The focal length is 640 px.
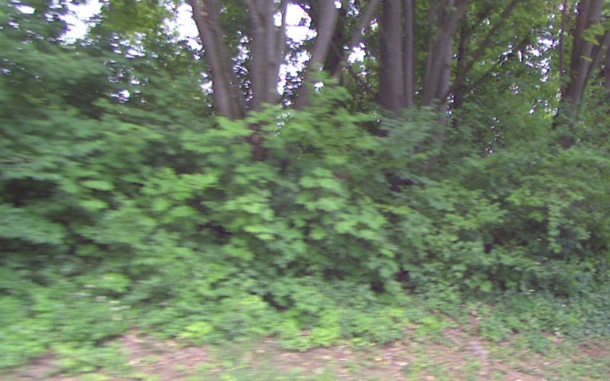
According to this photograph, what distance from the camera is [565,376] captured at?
675 cm

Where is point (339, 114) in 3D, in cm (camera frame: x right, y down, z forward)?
(35, -73, 672)

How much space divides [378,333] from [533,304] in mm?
2755

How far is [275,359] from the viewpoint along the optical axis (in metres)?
5.74

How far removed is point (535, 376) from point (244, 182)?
3.60 meters

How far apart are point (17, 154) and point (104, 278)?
4.14 ft

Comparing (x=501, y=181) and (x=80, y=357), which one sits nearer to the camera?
(x=80, y=357)

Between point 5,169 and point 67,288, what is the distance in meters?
1.10

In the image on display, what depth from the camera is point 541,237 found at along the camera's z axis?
29.4 ft

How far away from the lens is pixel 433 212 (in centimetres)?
868

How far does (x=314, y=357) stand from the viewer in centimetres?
604

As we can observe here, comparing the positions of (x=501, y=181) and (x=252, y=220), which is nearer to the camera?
(x=252, y=220)

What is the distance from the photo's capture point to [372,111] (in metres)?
6.78

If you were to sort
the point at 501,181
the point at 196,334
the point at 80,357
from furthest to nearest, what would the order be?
1. the point at 501,181
2. the point at 196,334
3. the point at 80,357

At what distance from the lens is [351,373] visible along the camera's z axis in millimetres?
5802

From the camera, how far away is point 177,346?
5.56 metres

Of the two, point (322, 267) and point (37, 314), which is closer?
point (37, 314)

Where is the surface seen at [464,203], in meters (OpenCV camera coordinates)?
(2.12, 0.18, 8.58)

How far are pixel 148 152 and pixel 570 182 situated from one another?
5922 mm

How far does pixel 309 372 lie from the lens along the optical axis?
5.56 metres

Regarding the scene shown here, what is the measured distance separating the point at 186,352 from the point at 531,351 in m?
4.06

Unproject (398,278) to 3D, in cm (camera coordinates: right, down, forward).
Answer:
(119, 109, 820)

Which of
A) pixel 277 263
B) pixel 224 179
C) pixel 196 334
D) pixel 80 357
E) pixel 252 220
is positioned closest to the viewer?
pixel 80 357
